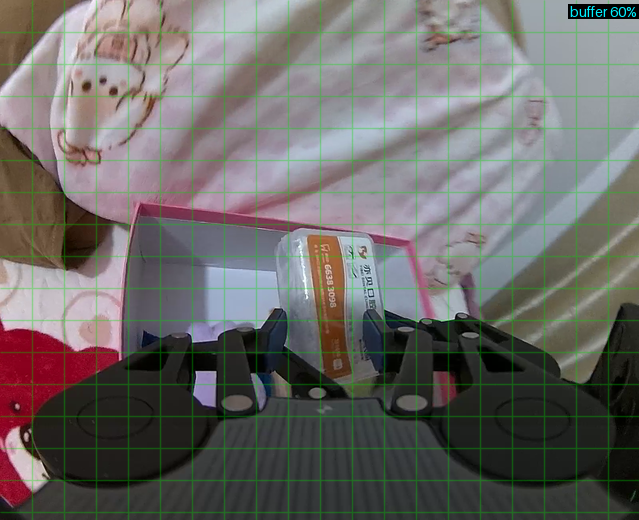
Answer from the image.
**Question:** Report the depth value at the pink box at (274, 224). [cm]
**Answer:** 25.6

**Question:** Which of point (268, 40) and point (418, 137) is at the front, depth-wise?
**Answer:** point (268, 40)

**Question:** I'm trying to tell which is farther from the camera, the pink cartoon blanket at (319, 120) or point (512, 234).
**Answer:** point (512, 234)

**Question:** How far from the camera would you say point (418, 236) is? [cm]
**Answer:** 35.9

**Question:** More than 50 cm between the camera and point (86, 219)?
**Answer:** No.

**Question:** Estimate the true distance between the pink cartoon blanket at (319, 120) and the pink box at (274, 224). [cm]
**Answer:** 9.9

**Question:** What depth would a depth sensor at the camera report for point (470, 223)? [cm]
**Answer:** 38.0

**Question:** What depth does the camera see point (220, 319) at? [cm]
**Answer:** 29.0

